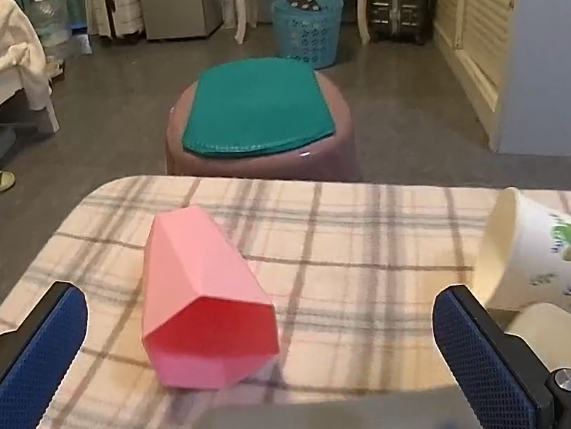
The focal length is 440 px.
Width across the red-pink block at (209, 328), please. 2.2 inches
